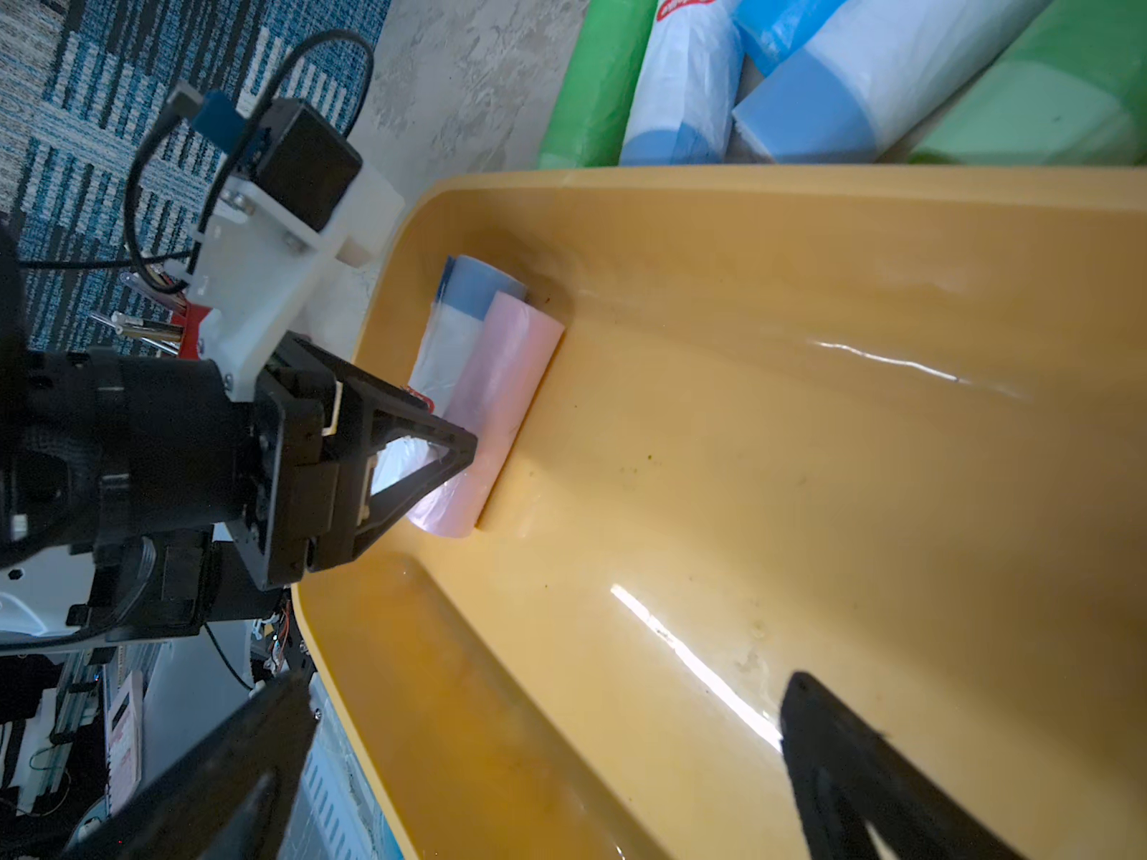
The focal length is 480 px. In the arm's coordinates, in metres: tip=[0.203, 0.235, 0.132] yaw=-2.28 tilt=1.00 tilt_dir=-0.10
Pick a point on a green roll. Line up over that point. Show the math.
Green roll: at (1110, 69)
Going straight down, the gripper lands at: (758, 649)
Offset right in the image ≈ 0.113 m
Offset up in the image ≈ 0.135 m
Image right, in the arm's axes = (cos(yaw), sin(yaw)) = (cos(-2.28), sin(-2.28)) = (-0.651, -0.759)
Image up, in the arm's axes = (-sin(yaw), cos(yaw)) = (0.759, -0.651)
Move = offset right × image right + offset up × image up = 0.113 × (-0.651, -0.759) + 0.135 × (0.759, -0.651) = (0.029, -0.174) m
Goal = tip + move = (0.203, 0.235) + (0.029, -0.174) = (0.232, 0.061) m
Distance to move = √(0.029² + (-0.174)²) = 0.176 m
Lined up before the move (within 0.02 m)? 0.176 ≥ 0.02, so no
